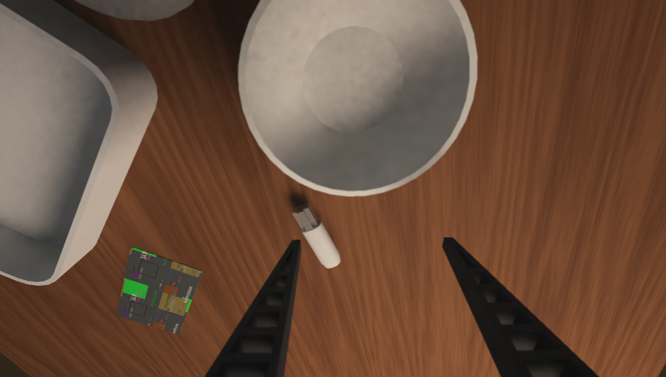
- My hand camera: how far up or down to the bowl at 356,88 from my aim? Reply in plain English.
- Estimate: 2.9 inches up.
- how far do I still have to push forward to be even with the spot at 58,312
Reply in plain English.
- Close to 1.6 inches.
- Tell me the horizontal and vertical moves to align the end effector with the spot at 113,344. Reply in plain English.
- Roughly 9.0 inches to the left and 6.2 inches down.
